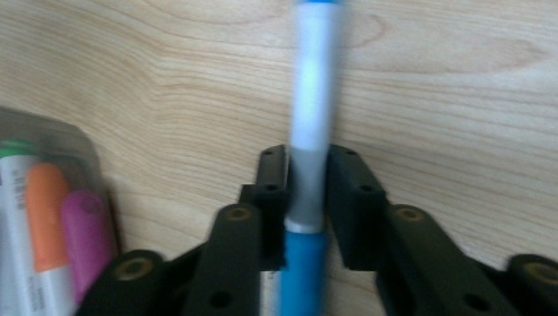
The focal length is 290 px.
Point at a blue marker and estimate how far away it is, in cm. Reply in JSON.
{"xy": [319, 20], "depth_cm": 9.0}
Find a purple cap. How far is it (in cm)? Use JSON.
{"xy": [86, 220], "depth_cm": 12.3}
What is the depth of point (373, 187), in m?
0.071
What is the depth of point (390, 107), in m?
0.106
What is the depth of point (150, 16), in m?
0.138
